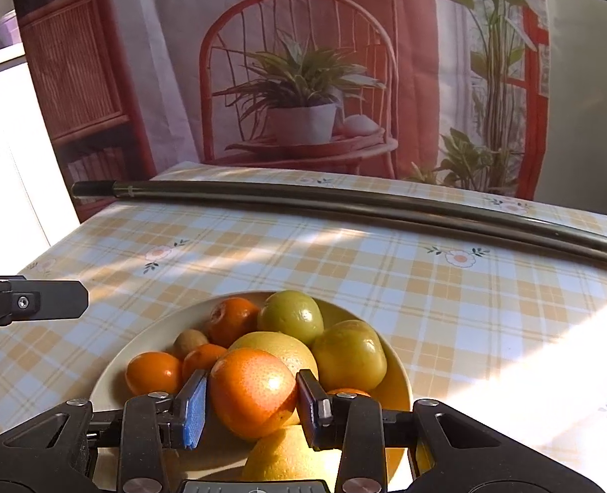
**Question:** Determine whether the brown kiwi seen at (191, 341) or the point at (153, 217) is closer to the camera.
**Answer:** The brown kiwi seen at (191, 341) is closer to the camera.

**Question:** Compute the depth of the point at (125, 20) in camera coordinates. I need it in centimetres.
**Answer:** That's 55.0 centimetres.

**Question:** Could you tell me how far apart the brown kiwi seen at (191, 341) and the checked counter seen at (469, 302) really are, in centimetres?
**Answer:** 22.6 centimetres or so.

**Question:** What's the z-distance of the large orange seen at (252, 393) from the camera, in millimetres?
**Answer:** I'd say 117 millimetres.

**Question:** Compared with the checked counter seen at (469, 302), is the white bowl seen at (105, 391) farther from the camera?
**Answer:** Nope

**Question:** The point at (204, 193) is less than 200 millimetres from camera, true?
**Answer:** Nope

